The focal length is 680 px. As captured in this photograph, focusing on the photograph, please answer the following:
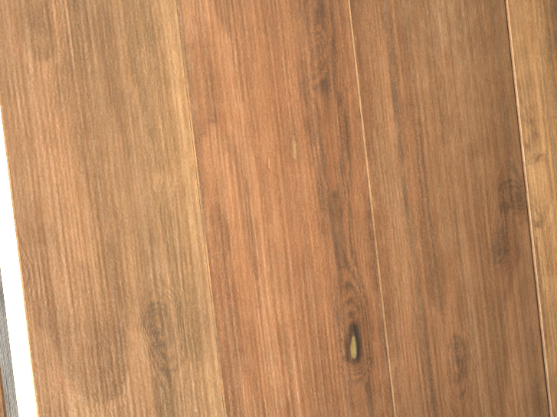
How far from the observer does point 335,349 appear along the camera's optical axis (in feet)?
3.93

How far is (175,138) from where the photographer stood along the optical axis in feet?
3.69

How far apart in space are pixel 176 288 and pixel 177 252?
6 cm

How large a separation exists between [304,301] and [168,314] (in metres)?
0.23

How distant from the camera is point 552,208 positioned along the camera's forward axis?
4.24 feet

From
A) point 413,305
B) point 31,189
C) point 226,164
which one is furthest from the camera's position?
point 413,305

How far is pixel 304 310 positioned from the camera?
1181 mm

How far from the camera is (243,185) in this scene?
1152 millimetres

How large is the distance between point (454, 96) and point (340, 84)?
0.22 metres

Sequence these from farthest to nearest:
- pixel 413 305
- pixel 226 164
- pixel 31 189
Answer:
pixel 413 305 > pixel 226 164 > pixel 31 189

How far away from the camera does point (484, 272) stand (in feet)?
4.14

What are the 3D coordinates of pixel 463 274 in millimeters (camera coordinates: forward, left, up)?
(1252, -335, -119)

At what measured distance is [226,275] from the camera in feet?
3.77

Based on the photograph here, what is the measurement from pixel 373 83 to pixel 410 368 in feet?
1.68

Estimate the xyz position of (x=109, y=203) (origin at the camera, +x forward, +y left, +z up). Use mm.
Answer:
(1101, 276, 9)

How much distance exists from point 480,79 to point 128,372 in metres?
0.81

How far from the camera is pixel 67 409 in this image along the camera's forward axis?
1.09 metres

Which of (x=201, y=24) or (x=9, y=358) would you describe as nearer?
(x=201, y=24)

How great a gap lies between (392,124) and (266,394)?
520mm

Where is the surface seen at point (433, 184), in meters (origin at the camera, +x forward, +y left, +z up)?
(1.23, -0.28, 0.04)

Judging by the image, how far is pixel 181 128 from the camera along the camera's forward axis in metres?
1.13

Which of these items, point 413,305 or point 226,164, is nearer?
point 226,164
